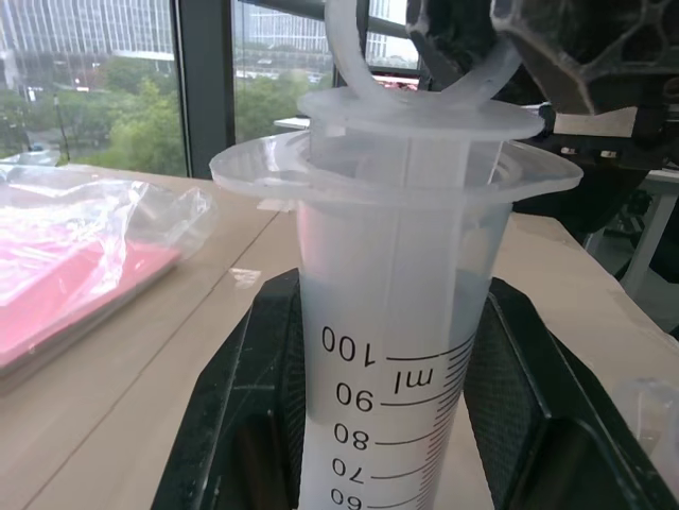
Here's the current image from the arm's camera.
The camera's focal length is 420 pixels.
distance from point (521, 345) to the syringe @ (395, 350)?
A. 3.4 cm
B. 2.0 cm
B
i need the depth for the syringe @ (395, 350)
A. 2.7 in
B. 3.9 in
A
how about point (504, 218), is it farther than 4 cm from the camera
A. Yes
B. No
A
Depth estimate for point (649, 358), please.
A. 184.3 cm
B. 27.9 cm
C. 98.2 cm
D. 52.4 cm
B
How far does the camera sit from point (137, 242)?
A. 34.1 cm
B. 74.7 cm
A
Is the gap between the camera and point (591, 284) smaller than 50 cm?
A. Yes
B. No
A
